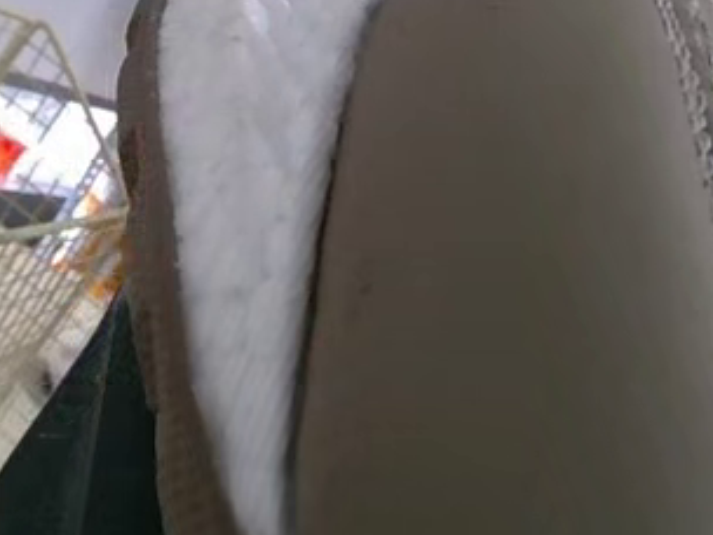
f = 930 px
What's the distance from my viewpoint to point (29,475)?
6.5 cm
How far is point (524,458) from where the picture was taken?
5.7 cm
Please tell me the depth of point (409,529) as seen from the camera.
5.7 cm
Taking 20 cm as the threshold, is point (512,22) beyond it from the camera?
no
